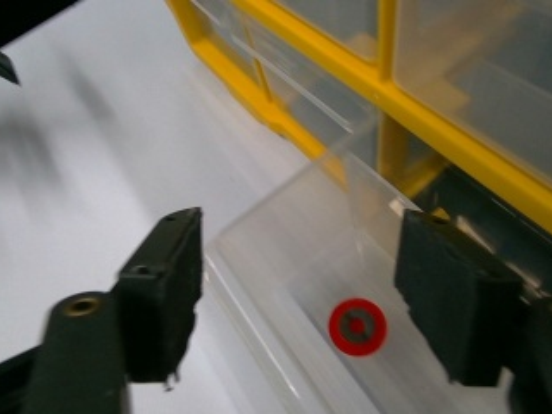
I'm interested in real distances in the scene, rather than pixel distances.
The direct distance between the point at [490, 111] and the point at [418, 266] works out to 5.6 centimeters.
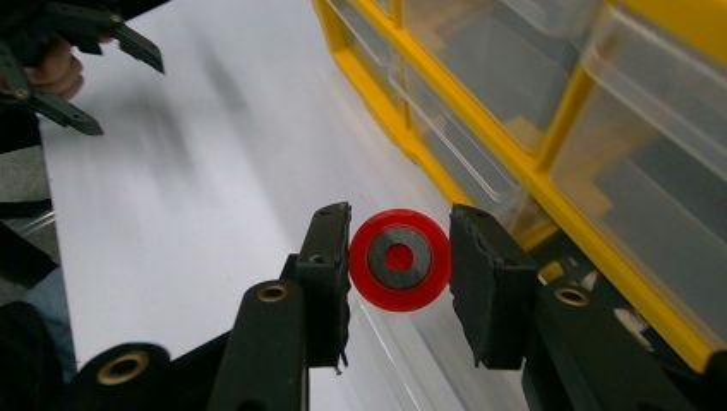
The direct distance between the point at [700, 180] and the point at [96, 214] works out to 42.6 centimeters.
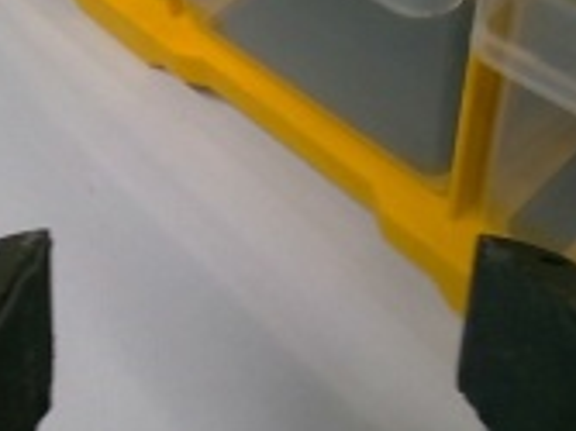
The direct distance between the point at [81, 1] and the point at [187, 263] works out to 13.0 centimeters.
